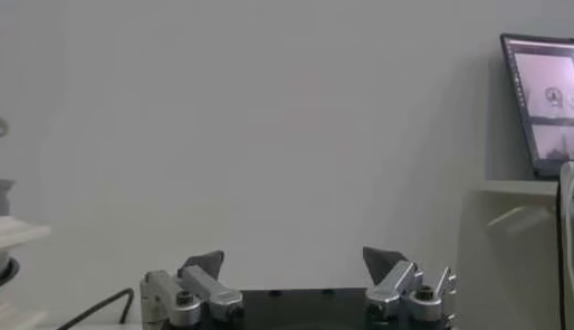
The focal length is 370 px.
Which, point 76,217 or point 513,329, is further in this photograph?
point 513,329

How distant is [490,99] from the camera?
0.659 m

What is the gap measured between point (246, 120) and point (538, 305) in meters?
0.621

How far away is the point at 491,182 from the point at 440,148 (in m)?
0.099

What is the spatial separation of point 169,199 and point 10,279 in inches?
11.84

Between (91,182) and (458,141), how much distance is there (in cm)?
60.5

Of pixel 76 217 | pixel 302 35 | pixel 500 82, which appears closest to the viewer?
pixel 76 217

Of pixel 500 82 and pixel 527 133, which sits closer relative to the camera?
pixel 527 133

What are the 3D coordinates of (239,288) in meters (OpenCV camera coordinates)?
(-0.076, 0.195, 0.577)

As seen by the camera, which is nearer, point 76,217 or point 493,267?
point 76,217

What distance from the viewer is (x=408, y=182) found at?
629mm

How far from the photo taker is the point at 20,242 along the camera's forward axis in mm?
224

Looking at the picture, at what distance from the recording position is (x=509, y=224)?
23.92 inches

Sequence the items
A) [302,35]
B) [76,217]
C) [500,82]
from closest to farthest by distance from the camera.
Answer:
[76,217], [302,35], [500,82]

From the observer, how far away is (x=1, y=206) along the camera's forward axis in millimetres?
263

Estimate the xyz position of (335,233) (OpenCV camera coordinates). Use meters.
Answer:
(0.080, 0.113, 0.606)

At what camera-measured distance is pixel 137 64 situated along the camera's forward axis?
55.6cm

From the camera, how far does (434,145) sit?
25.15 inches

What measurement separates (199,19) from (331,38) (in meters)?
0.212

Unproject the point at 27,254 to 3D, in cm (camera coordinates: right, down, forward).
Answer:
(-38.2, 13.1, 52.9)

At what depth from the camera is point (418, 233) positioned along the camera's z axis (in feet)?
2.067

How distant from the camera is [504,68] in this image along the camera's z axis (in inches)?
26.18

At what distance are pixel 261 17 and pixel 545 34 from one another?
1.725 ft
